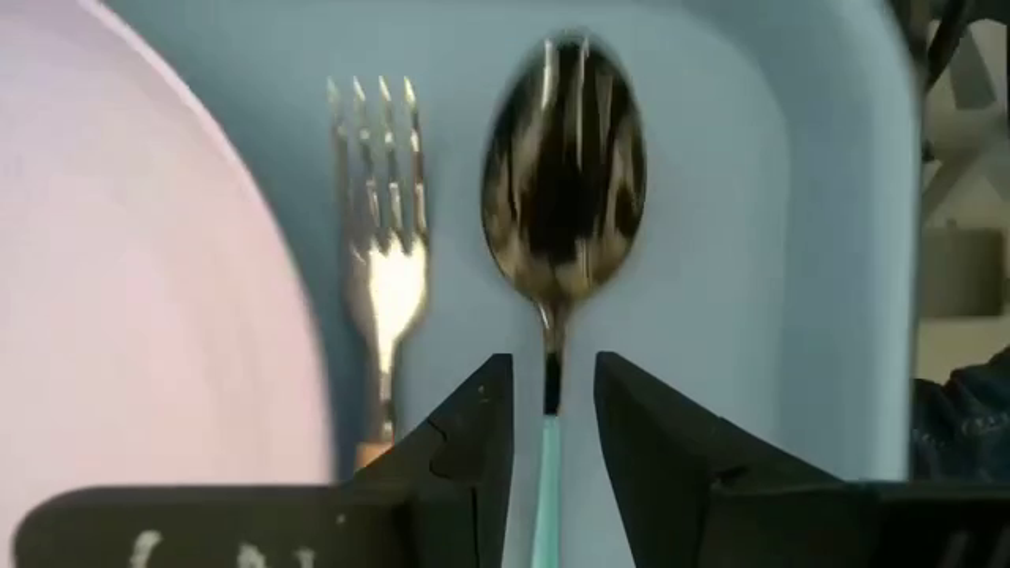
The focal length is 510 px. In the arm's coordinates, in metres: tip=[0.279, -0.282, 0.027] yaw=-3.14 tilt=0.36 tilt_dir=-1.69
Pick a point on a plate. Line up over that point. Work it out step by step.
Plate: at (163, 377)
Where the gripper would land: (542, 360)
Error right in the picture: about -0.102 m
Error up in the picture: about -0.005 m
Picture right, in the arm's axes = (cos(yaw), sin(yaw)) = (cos(-3.14), sin(-3.14)) = (-1.000, -0.002)
Picture up, in the arm's axes = (-sin(yaw), cos(yaw)) = (0.002, -1.000)
Move = error right * picture right + error up * picture up = -0.102 * (-1.000, -0.002) + (-0.005) * (0.002, -1.000) = (0.102, 0.005) m
Target = tip + move = (0.279, -0.282) + (0.102, 0.005) = (0.381, -0.277) m
Distance to move = sqrt(0.102^2 + 0.005^2) = 0.102 m
Lined up to begin with (within 0.02 m)? 0.102 >= 0.02, so no
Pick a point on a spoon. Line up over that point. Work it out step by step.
Spoon: at (562, 199)
Where the gripper would land: (542, 360)
Error right in the picture: about 0.003 m
Error up in the picture: about 0.041 m
Picture right, in the arm's axes = (cos(yaw), sin(yaw)) = (cos(-3.14), sin(-3.14)) = (-1.000, -0.002)
Picture up, in the arm's axes = (-sin(yaw), cos(yaw)) = (0.002, -1.000)
Move = error right * picture right + error up * picture up = 0.003 * (-1.000, -0.002) + 0.041 * (0.002, -1.000) = (-0.003, -0.041) m
Target = tip + move = (0.279, -0.282) + (-0.003, -0.041) = (0.276, -0.323) m
Distance to move = sqrt((-0.003)^2 + (-0.041)^2) = 0.041 m
Lined up to begin with (within 0.02 m)? 0.041 >= 0.02, so no
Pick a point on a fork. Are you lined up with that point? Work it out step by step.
Fork: at (384, 242)
Where the gripper would land: (542, 360)
Error right in the picture: about -0.043 m
Error up in the picture: about 0.032 m
Picture right, in the arm's axes = (cos(yaw), sin(yaw)) = (cos(-3.14), sin(-3.14)) = (-1.000, -0.002)
Picture up, in the arm's axes = (-sin(yaw), cos(yaw)) = (0.002, -1.000)
Move = error right * picture right + error up * picture up = -0.043 * (-1.000, -0.002) + 0.032 * (0.002, -1.000) = (0.043, -0.032) m
Target = tip + move = (0.279, -0.282) + (0.043, -0.032) = (0.322, -0.314) m
Distance to move = sqrt(0.043^2 + (-0.032)^2) = 0.054 m
Lined up (within 0.02 m)? 0.054 >= 0.02, so no
